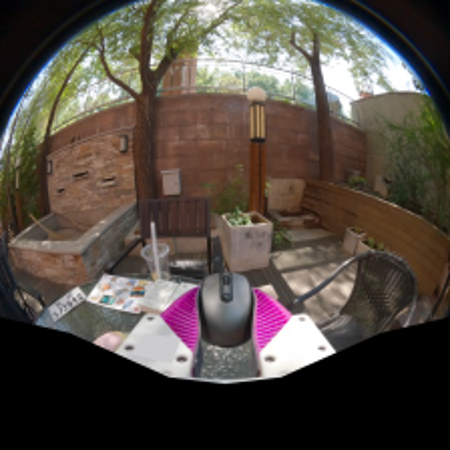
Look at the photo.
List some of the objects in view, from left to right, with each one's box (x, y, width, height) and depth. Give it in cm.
sticker sheet: [88, 275, 65, 38]; 44.4 cm
brown wooden bench: [106, 197, 117, 82]; 113.5 cm
clear plastic cup: [141, 243, 30, 38]; 51.8 cm
gray wall box: [161, 169, 20, 26]; 297.9 cm
white square planter: [221, 211, 52, 60]; 170.2 cm
wooden lamp post: [247, 86, 20, 129]; 169.9 cm
white square planter: [344, 227, 22, 28]; 199.2 cm
green potted plant: [348, 175, 18, 16]; 257.2 cm
white square planter: [356, 241, 18, 14]; 175.9 cm

